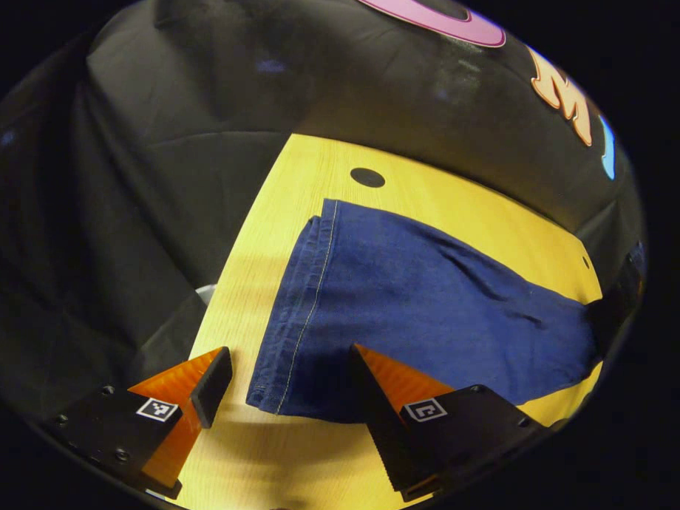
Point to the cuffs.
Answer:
(293,311)

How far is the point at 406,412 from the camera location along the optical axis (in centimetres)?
6.3

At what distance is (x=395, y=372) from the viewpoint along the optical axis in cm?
9.8

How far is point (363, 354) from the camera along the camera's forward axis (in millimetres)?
118

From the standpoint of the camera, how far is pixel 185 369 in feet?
0.268

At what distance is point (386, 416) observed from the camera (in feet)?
0.238

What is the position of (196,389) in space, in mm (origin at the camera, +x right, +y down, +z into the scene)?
(-55, 63, 68)

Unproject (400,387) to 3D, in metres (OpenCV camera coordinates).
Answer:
(0.029, 0.063, 0.084)

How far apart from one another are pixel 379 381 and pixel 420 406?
0.029 m

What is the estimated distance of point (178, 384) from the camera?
0.222ft

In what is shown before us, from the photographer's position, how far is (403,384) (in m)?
0.086

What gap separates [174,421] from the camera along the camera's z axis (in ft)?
0.145
